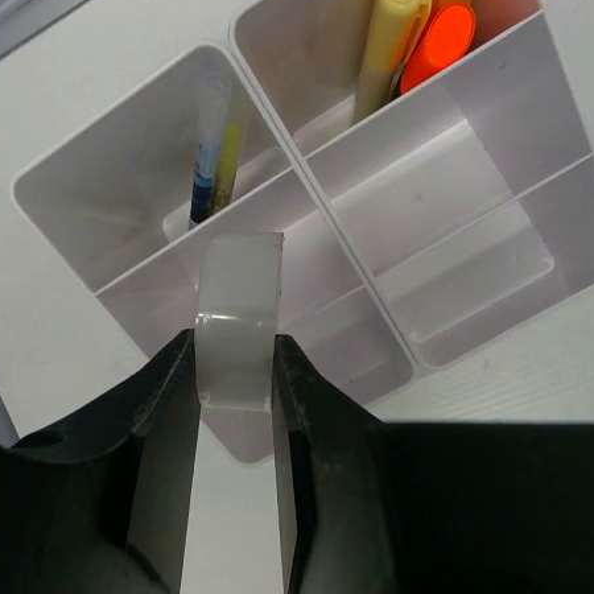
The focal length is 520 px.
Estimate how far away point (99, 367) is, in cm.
32.8
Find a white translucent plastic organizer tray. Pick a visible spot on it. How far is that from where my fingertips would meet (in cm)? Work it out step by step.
Where the fingertips would meet: pixel (238, 344), depth: about 14.9 cm
White translucent plastic organizer tray: pixel (440, 221), depth: about 28.1 cm
Ahead = object depth - fingertip depth = 28.1 - 14.9 = 13.2 cm
Right of the fingertips: about 10.5 cm
Down from the fingertips: about -5.2 cm
Total distance = sqrt(ahead^2 + right^2 + down^2) = sqrt(13.2^2 + 10.5^2 + (-5.2)^2) = 17.7 cm
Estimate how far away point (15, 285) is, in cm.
33.9
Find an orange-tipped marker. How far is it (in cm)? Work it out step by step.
Location: (445, 42)
Opposite edges: (421, 41), (453, 61)
Size in pixels = sqrt((453 - 421)^2 + (61 - 41)^2) = 38 px
Physical size: about 1.4 cm
Depth = focal length * physical size / size in pixels = 520 * 1.4 / 38 = 19.2 cm
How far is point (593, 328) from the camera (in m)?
0.269
